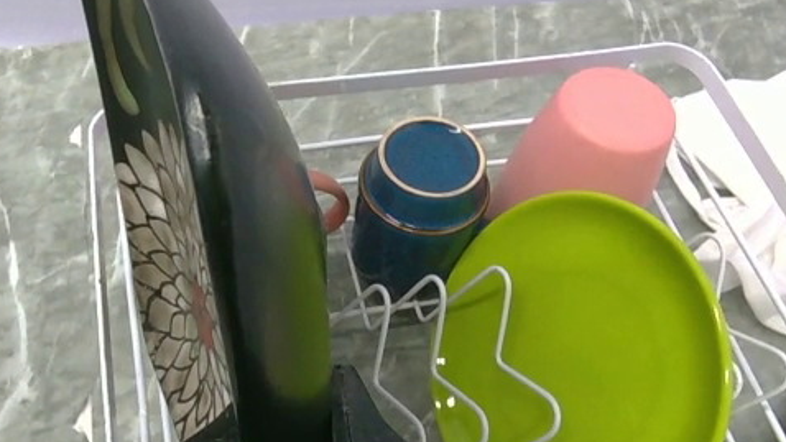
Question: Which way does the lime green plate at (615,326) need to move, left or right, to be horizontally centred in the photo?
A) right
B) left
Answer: B

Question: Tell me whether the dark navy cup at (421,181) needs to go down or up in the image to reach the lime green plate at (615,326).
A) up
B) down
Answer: B

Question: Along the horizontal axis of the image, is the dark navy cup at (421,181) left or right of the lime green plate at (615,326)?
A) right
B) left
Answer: B

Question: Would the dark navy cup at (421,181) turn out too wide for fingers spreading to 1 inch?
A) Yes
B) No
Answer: A

